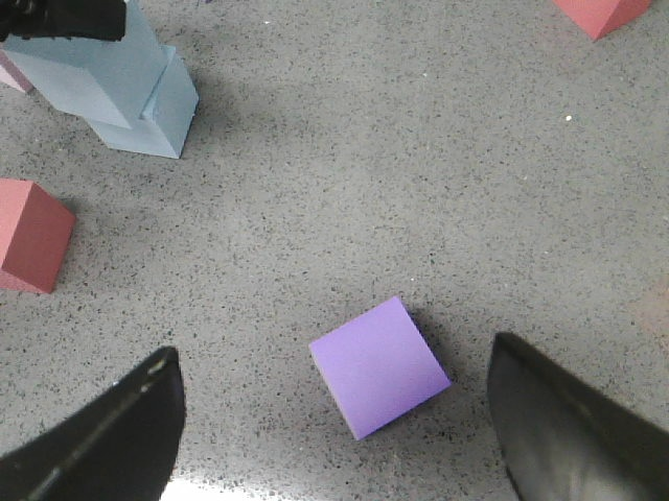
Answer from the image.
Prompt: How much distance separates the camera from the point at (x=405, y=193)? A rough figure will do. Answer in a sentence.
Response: The camera sees the point at (x=405, y=193) at a depth of 40 cm.

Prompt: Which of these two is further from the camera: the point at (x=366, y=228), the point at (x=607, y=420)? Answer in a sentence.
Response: Given the point at (x=366, y=228) and the point at (x=607, y=420), the farther one from the lens is the point at (x=366, y=228).

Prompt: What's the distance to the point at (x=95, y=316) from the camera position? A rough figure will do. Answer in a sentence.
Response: From the look of it, the point at (x=95, y=316) is 37 cm from the camera.

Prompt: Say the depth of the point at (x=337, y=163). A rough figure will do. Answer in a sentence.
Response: The camera depth at the point at (x=337, y=163) is 41 cm.

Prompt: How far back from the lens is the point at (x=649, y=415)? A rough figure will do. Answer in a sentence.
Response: The distance from the camera to the point at (x=649, y=415) is 34 cm.

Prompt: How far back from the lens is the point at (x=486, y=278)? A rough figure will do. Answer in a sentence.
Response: In camera coordinates, the point at (x=486, y=278) has a depth of 38 cm.

